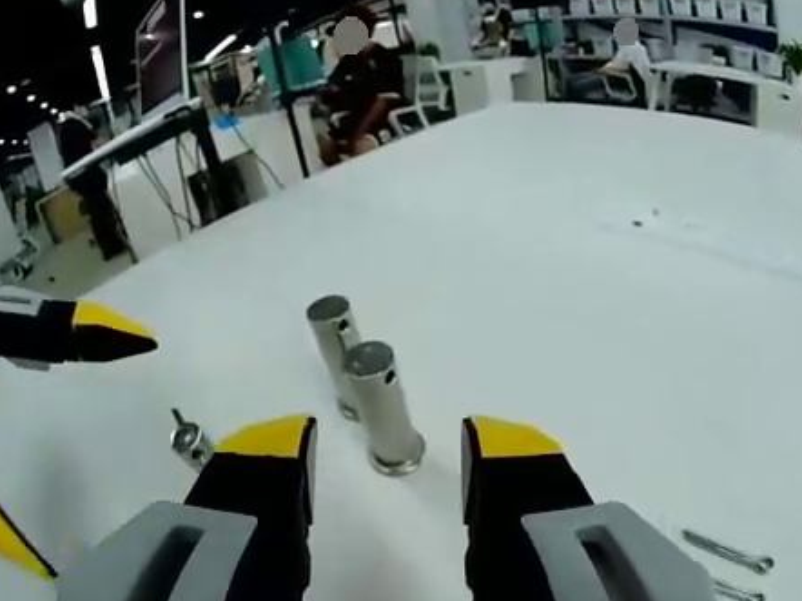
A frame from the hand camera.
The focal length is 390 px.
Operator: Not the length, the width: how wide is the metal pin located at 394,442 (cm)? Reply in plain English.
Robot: The metal pin located at 394,442: about 1.7 centimetres.
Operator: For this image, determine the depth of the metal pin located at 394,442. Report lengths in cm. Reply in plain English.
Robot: It's about 14.0 centimetres away.
